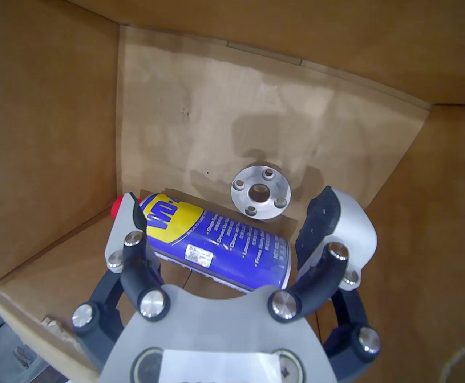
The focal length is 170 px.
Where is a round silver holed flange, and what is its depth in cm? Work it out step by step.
Location: (261, 193)
Endpoints: (231, 192), (290, 192)
Size in the image = 290 - 231 = 59 px
True size ≈ 5.7 cm
Distance = focal length · true size / size in the image = 170 · 5.7 / 59 = 16.4 cm
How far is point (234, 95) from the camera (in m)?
0.155
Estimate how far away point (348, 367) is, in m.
0.054
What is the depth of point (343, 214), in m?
0.076
